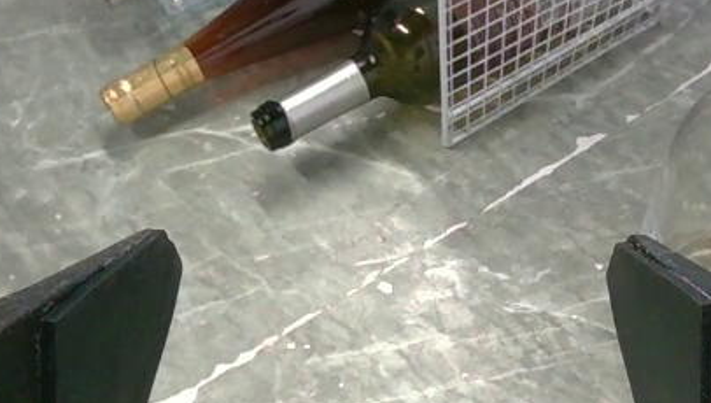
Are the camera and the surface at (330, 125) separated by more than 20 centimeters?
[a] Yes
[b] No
[a] Yes
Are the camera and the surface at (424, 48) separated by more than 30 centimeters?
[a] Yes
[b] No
[a] Yes
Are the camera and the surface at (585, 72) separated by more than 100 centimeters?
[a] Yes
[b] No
[b] No
